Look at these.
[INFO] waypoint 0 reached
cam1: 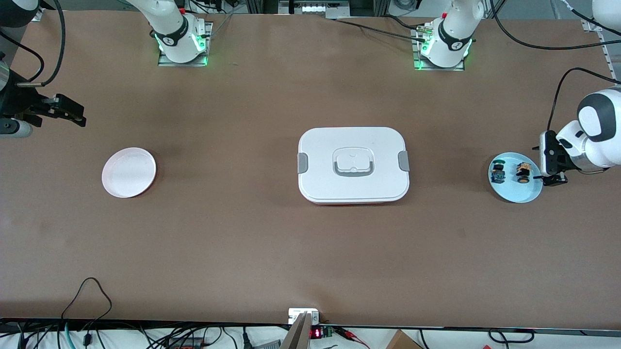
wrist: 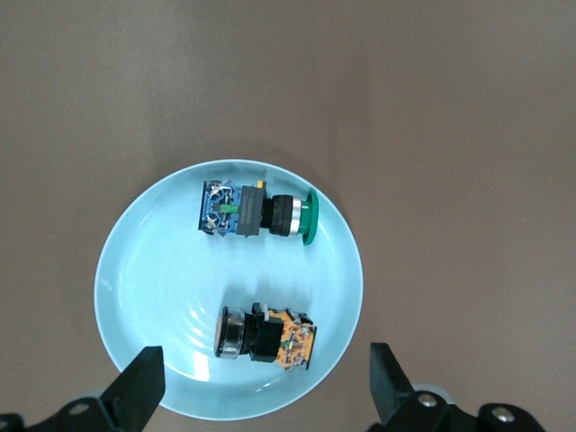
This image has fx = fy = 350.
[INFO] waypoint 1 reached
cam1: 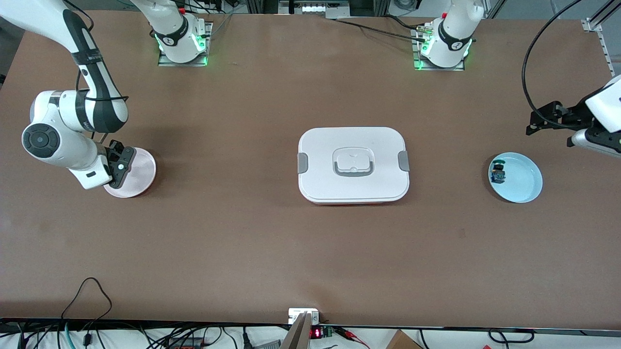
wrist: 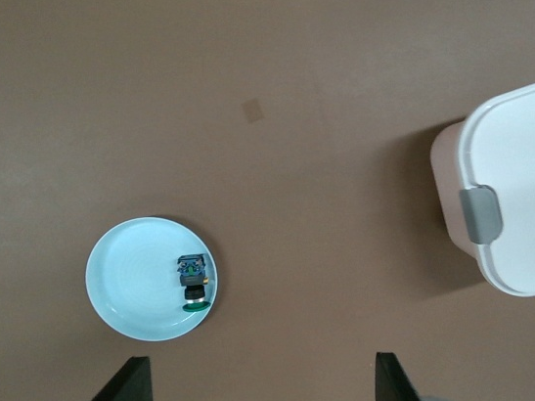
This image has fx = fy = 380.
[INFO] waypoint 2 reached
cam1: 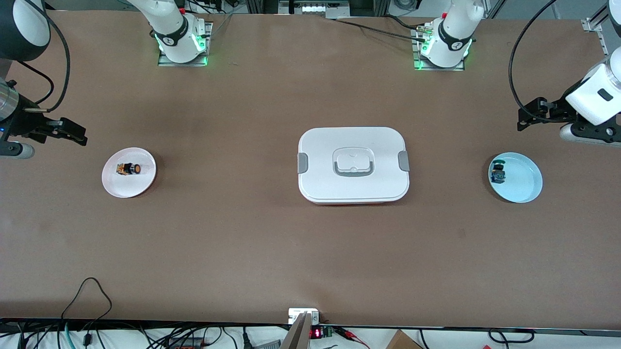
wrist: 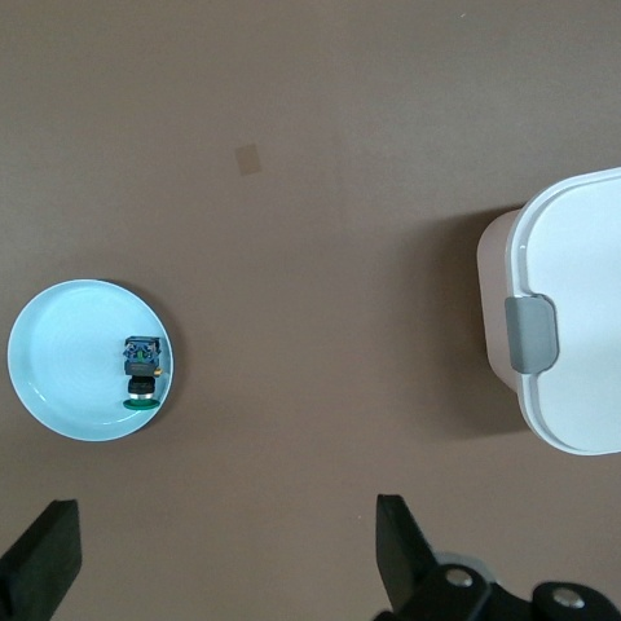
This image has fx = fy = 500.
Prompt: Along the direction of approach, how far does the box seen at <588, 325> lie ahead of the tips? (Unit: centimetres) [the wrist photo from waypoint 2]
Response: Roughly 23.5 centimetres

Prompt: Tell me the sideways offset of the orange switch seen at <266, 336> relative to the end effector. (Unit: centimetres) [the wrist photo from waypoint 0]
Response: 0.6 centimetres to the left

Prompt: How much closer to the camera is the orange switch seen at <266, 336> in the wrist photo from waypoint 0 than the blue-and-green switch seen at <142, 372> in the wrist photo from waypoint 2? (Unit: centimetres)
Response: 30.3 centimetres

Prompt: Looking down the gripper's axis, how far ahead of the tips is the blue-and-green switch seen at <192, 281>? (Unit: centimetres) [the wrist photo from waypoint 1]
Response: Roughly 36.2 centimetres

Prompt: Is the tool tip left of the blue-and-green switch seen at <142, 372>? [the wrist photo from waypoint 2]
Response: Nope

